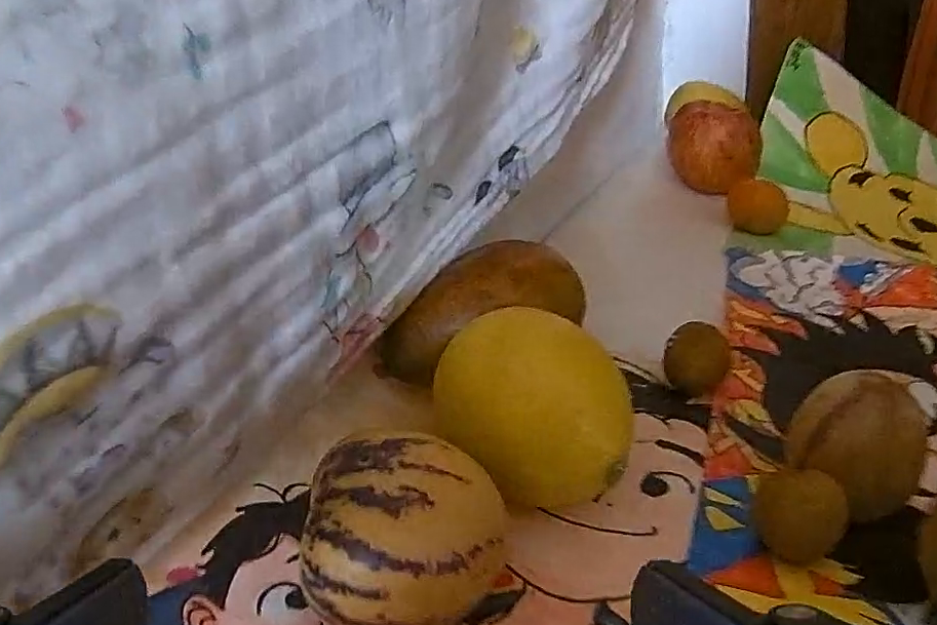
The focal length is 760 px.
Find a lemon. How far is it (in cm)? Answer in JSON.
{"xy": [534, 398], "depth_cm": 20.4}
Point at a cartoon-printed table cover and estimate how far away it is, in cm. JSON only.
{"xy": [43, 55], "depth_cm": 10.3}
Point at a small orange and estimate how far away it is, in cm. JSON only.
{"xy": [755, 204], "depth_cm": 38.8}
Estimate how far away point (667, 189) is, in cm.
45.0
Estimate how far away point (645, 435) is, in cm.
25.3
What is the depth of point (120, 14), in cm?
11.2
